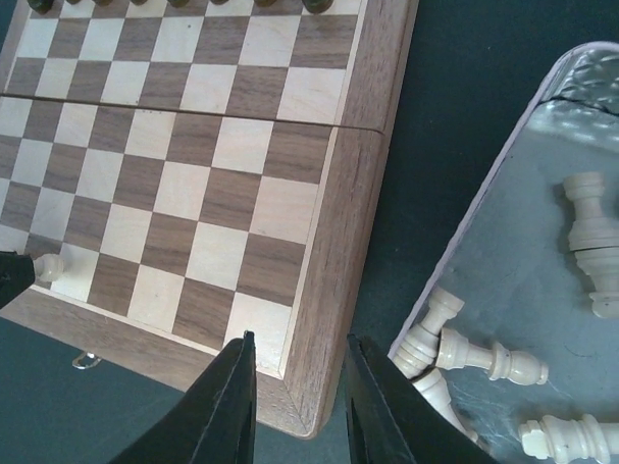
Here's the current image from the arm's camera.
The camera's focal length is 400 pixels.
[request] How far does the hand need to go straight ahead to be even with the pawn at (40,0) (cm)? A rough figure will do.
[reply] Estimated 24 cm.
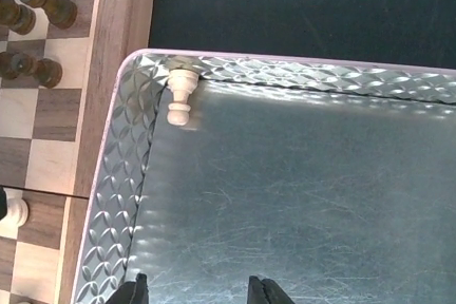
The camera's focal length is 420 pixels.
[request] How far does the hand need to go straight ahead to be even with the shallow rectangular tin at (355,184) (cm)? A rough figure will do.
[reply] Estimated 9 cm.
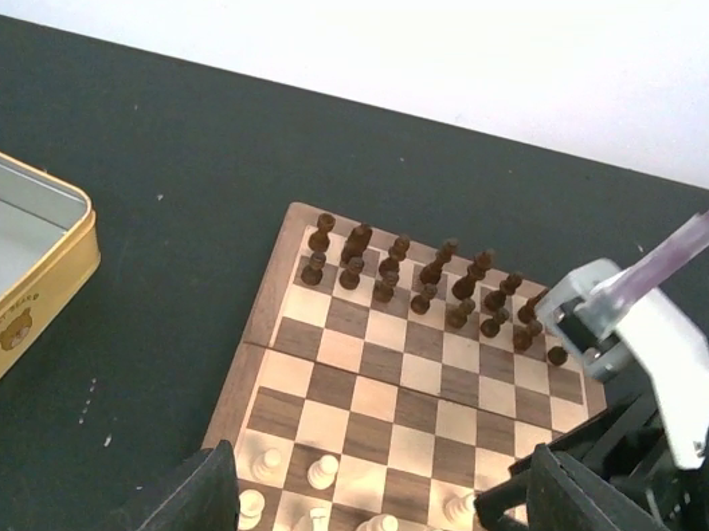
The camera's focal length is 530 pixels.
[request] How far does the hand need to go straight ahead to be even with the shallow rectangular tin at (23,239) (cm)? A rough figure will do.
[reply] Estimated 26 cm.
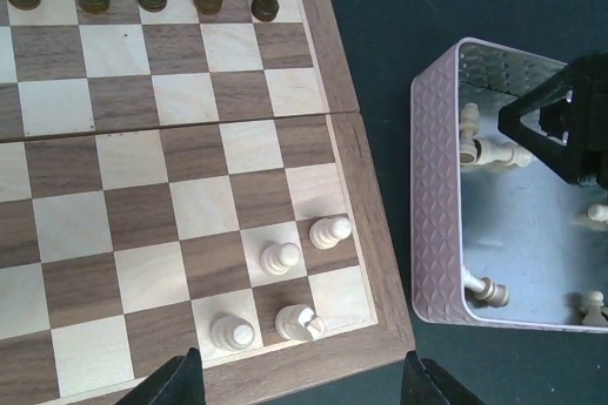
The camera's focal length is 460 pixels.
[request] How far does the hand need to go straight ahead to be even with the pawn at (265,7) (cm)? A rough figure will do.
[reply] Estimated 21 cm.
